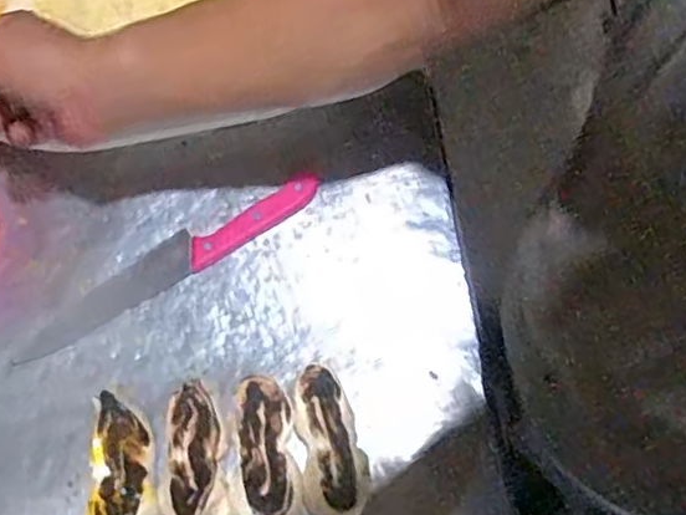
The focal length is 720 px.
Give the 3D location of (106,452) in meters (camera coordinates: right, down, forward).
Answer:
(-0.162, 0.134, 0.501)

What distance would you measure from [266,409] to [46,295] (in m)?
0.206

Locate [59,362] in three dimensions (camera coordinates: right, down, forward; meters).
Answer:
(-0.215, 0.080, 0.557)

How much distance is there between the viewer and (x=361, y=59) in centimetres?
45.2

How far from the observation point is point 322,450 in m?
0.494

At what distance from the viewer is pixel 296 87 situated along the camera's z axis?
46.9 centimetres

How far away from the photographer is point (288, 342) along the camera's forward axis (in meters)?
0.550

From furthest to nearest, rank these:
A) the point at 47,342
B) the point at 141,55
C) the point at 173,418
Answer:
the point at 47,342 → the point at 173,418 → the point at 141,55

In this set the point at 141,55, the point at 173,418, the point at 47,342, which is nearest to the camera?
the point at 141,55

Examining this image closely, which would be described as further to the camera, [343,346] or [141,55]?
[343,346]

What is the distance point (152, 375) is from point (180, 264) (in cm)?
9.0

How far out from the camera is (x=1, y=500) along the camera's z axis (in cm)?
51.9

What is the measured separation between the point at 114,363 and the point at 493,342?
11.25 inches

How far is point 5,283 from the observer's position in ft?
1.903

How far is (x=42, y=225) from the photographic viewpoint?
0.599 m

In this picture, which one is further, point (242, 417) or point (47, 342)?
point (47, 342)

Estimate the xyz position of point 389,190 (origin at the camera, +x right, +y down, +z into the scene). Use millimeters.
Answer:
(39, -55, 590)

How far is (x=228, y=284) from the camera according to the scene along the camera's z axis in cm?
56.9

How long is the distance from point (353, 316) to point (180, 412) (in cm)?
14.5

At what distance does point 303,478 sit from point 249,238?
0.638 ft

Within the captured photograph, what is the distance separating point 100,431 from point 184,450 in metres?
0.060

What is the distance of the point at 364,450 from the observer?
50.7 centimetres

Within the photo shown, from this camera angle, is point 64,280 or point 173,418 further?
point 64,280
